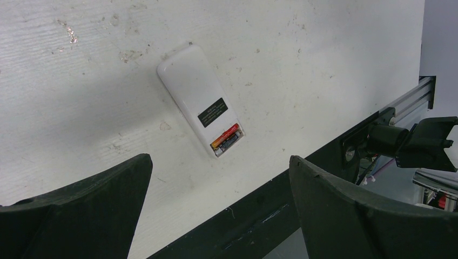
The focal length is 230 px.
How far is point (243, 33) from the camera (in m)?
0.29
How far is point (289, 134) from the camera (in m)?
0.37
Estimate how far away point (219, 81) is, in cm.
26.5
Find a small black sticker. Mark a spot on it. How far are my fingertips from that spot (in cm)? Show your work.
Where the fingertips would meet: at (219, 158), depth ≈ 14.9 cm
Small black sticker: at (216, 109), depth ≈ 27.0 cm
Ahead = object depth − fingertip depth = 27.0 − 14.9 = 12.1 cm
Right of the fingertips ≈ -0.7 cm
Down from the fingertips ≈ -4.4 cm
Straight-line distance = √(ahead² + right² + down²) = √(12.1² + (-0.7)² + (-4.4)²) = 12.9 cm
